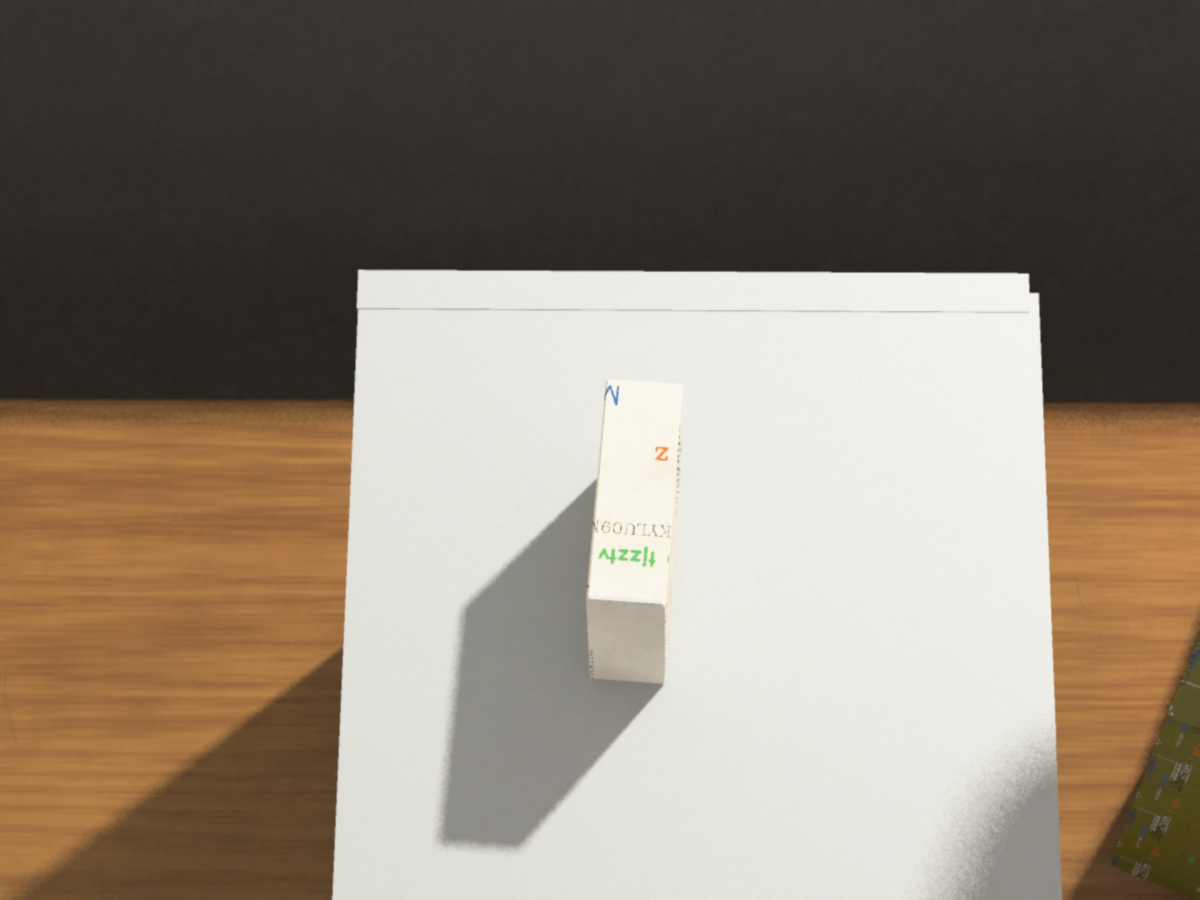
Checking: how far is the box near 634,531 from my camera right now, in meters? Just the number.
1.25
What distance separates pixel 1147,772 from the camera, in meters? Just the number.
1.51
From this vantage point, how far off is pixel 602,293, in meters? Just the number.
1.37
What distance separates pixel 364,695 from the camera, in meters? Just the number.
1.31
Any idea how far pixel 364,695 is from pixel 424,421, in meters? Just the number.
0.11
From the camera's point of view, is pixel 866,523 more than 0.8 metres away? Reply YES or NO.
YES
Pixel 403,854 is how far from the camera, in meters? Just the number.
1.29
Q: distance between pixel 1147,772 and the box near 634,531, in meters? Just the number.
0.35
